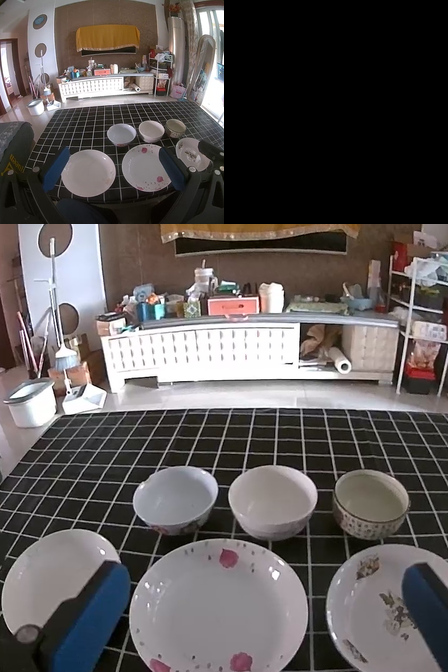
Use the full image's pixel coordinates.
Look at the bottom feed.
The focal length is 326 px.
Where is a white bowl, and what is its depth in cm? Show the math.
Pixel: (274, 500)
Edge pixels: (229, 503), (316, 503)
Size in pixels = 316 - 229 = 87 px
Real size ≈ 11.4 cm
Distance from the camera = focal length × real size / size in pixels = 326 × 11.4 / 87 = 42.7 cm
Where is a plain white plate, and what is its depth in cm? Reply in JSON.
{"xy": [54, 579], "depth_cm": 35.2}
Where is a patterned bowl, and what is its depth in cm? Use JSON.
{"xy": [371, 504], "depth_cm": 41.3}
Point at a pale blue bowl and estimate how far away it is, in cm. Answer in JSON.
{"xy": [174, 498], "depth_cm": 45.8}
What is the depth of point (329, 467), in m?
0.555
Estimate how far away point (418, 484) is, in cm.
51.7
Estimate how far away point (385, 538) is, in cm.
42.8
